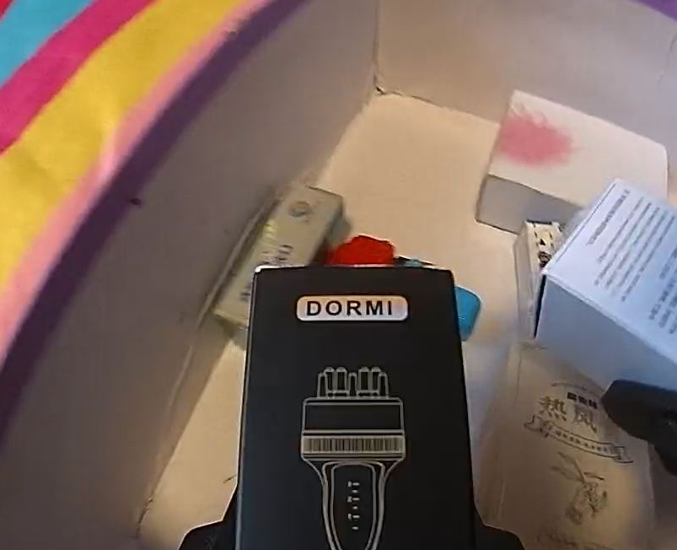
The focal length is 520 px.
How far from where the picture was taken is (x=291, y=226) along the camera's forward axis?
0.719 feet

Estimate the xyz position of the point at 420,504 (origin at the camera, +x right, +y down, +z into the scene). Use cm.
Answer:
(1.3, 3.6, 7.6)

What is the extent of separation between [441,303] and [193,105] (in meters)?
0.105

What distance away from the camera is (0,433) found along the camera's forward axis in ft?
0.360

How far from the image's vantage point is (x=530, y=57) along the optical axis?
0.803ft

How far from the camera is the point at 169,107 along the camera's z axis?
0.145 meters

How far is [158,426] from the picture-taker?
0.185 m

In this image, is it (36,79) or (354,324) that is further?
(36,79)

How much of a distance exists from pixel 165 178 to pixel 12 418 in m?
0.083

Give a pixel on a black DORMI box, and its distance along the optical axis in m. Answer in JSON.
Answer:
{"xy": [353, 482], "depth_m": 0.078}

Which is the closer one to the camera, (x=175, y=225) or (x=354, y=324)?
(x=354, y=324)

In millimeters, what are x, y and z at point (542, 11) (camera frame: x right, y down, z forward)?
(99, -135, 222)

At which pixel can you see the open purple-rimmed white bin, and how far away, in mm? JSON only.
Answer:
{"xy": [590, 18], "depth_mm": 214}

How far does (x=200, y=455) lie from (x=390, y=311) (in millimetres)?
138

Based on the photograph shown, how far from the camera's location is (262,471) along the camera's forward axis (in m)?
0.081

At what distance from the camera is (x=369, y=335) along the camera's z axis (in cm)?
9.2

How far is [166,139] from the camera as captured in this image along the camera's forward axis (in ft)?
0.483

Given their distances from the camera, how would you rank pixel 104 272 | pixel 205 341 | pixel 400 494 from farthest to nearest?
pixel 205 341 → pixel 104 272 → pixel 400 494

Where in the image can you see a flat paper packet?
(577, 449)

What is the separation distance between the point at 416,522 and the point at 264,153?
0.530ft
